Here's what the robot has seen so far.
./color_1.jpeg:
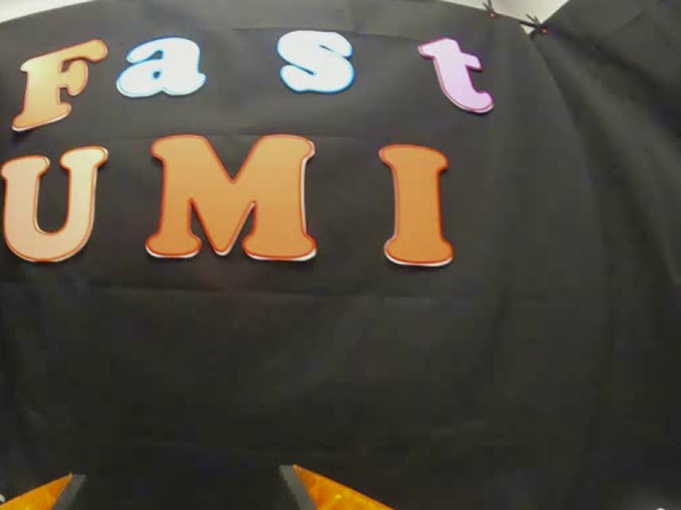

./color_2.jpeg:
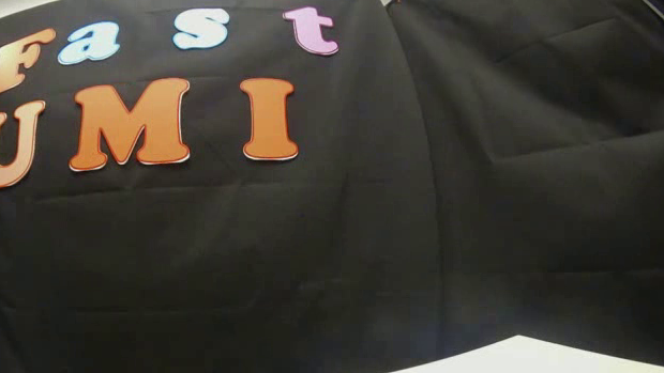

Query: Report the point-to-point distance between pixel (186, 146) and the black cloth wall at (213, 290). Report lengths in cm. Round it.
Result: 49
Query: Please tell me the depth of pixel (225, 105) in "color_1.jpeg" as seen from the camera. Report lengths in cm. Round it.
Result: 100
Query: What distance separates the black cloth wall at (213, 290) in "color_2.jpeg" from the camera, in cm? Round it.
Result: 92
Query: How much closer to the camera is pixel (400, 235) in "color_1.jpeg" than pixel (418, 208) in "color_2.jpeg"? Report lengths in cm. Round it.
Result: 16
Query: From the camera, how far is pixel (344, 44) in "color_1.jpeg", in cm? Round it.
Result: 108
